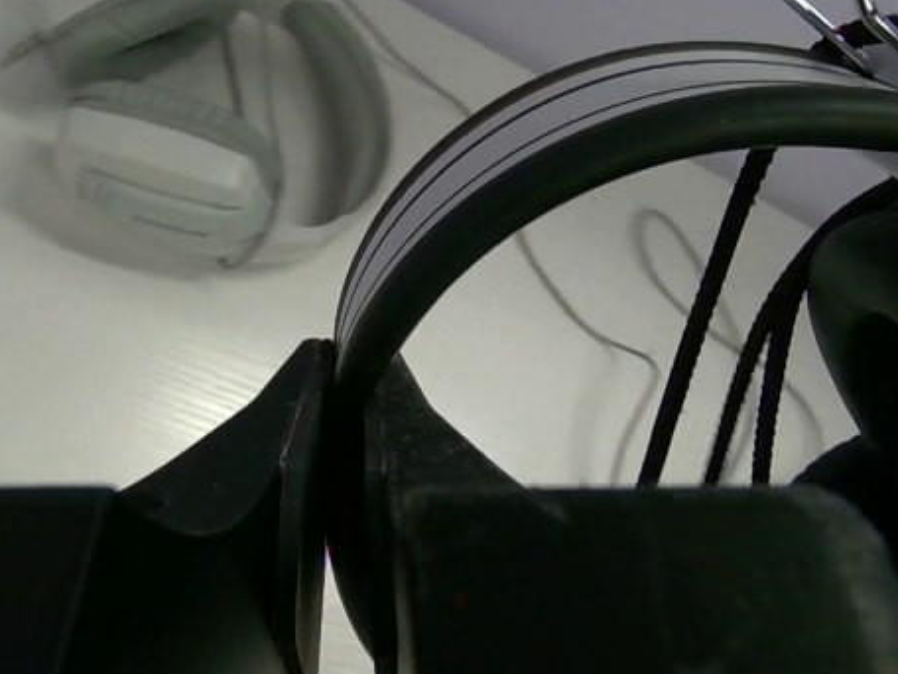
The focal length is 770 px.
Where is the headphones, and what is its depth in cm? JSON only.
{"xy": [162, 158], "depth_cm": 36.2}
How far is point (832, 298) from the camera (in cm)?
15.5
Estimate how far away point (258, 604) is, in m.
0.062
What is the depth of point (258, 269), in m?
0.459
